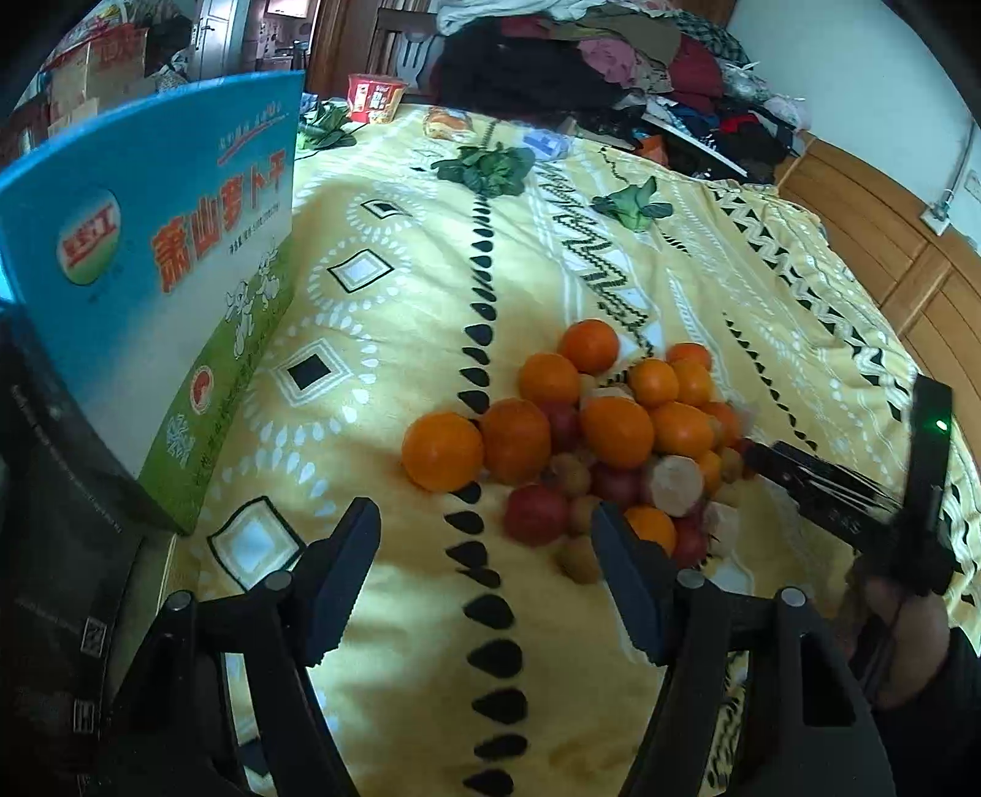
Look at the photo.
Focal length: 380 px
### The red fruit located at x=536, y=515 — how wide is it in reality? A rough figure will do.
3 cm

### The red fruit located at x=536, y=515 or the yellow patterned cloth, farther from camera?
the yellow patterned cloth

